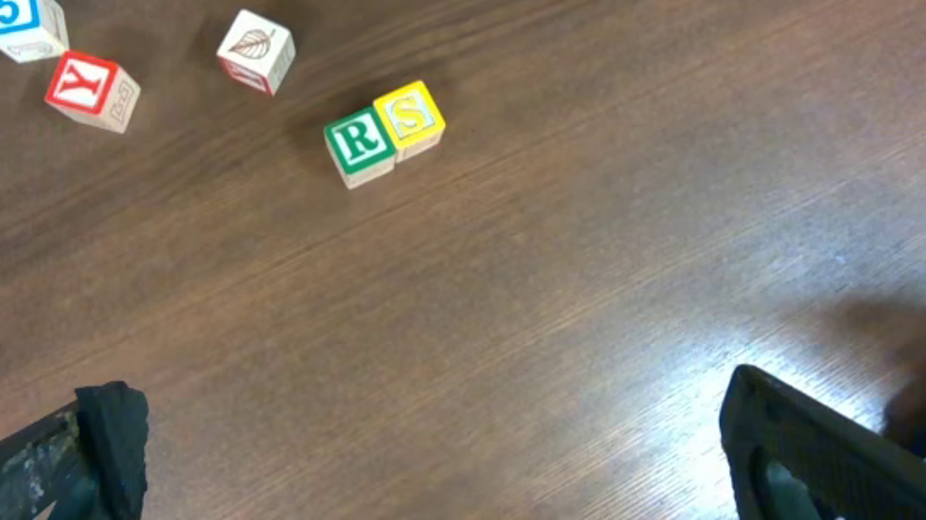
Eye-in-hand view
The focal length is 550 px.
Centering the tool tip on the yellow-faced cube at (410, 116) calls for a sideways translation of 3 mm left.
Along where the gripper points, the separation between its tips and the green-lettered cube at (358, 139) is 211 mm.
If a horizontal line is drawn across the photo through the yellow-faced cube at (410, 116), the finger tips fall below it.
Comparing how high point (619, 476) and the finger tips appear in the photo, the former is lower.
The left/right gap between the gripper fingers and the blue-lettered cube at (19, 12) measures 212 mm left.
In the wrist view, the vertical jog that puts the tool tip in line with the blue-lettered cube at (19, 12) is 42 mm up.
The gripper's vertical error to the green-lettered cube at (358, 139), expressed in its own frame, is 21 mm down.
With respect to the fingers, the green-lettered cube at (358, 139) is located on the left.
